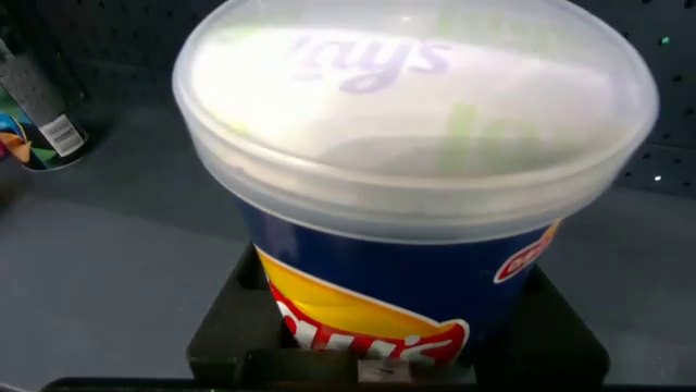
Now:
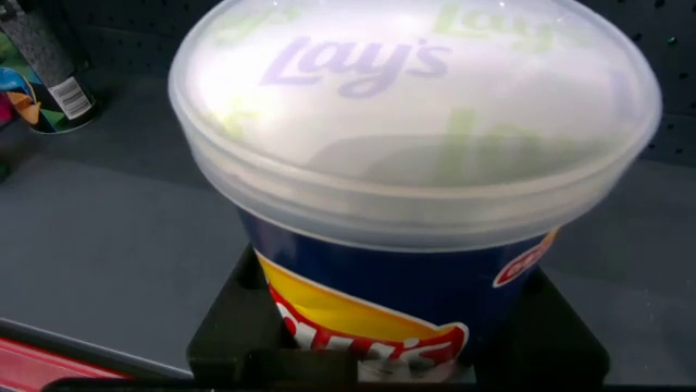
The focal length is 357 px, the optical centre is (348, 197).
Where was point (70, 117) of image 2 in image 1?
[61, 154]
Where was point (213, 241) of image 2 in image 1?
[204, 287]
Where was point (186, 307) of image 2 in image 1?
[174, 363]
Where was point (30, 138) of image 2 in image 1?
[23, 176]
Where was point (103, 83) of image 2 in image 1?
[98, 115]
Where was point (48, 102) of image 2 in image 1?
[39, 141]
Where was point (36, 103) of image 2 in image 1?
[27, 143]
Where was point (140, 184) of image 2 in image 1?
[131, 225]
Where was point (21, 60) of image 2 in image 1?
[10, 102]
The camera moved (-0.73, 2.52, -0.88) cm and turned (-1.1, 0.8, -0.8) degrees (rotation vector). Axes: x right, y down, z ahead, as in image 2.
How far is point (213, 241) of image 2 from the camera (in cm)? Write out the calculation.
Same point in image 1: (204, 287)
Lens distortion: small
Corrected for the turn = (204, 287) rotated by (1.1, -0.8, 0.8) degrees = (198, 278)
Parallax in y = 278 - 241 = 37 px
Pixels from centre = 278 - 197 = 81 px
Depth = (focal length * move down - pixels from centre * move ahead) / parallax = (357 * 2.52 - 81 * (-0.88)) / 37 = (899.64 - (-71.28)) / 37 = 970.92 / 37 = 26.2 cm
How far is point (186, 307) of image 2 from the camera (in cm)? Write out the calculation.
Same point in image 1: (174, 363)
Lens distortion: small
Corrected for the turn = (174, 363) rotated by (1.1, -0.8, 0.8) degrees = (167, 353)
Parallax in y = 353 - 307 = 46 px
Pixels from centre = 353 - 197 = 156 px
Depth = (focal length * move down - pixels from centre * move ahead) / parallax = (357 * 2.52 - 156 * (-0.88)) / 46 = (899.64 - (-137.28)) / 46 = 1036.92 / 46 = 22.5 cm
